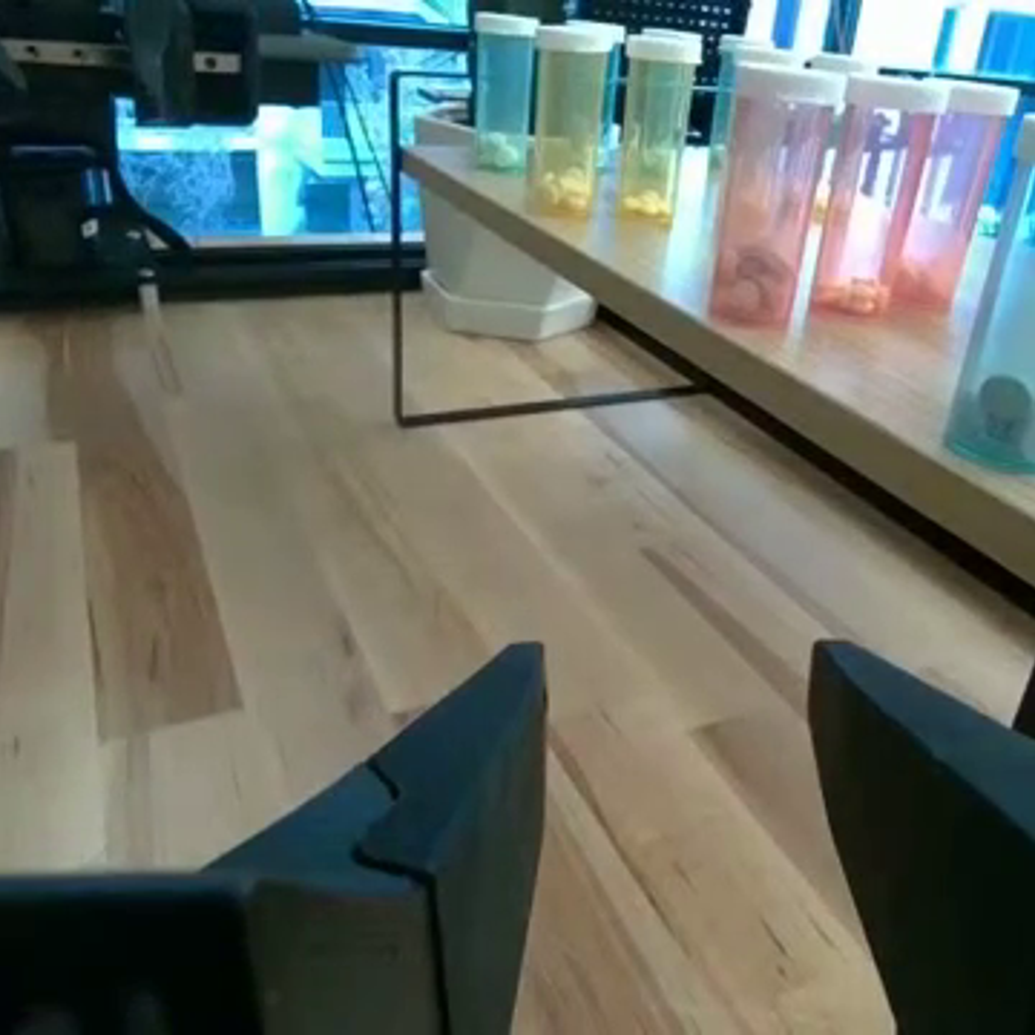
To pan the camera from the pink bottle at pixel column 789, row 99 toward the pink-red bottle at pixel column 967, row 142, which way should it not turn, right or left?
left
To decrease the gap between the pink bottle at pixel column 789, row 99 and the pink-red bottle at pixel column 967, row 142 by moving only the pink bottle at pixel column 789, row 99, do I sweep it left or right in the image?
right
